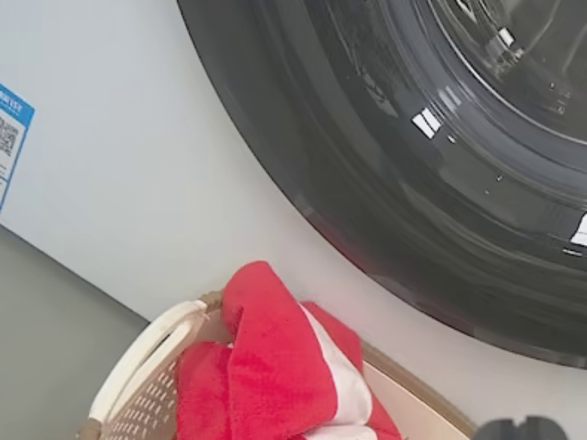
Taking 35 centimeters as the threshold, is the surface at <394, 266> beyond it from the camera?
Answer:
Yes
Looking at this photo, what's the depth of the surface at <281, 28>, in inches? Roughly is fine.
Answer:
Around 18 inches.
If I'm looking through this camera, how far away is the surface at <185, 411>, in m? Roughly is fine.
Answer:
Depth: 0.49 meters.
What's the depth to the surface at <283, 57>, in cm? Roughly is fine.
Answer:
45 centimeters, roughly.
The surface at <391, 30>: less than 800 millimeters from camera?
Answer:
Yes
